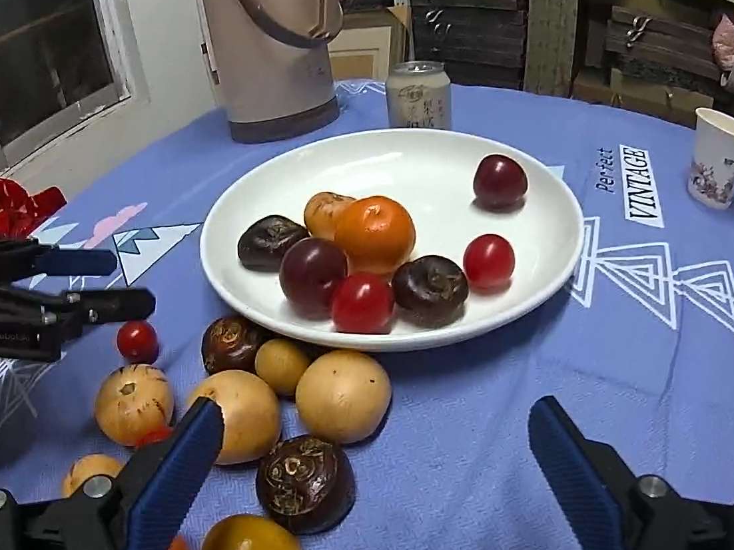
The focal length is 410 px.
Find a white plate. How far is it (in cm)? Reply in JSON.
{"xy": [427, 170], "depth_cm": 34.5}
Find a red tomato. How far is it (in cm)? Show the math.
Position in the image: (364, 302)
Edges: (333, 300), (393, 305)
Span in pixels = sqrt((393 - 333)^2 + (305 - 300)^2) = 60 px
Physical span ≈ 3.0 cm
Distance = focal length * physical span / span in pixels = 410 * 3.0 / 60 = 20.5 cm
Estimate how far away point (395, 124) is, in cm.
38.4
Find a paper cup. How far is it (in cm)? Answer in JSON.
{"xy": [715, 182], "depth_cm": 27.5}
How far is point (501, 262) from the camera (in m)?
0.216
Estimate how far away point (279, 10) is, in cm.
38.3
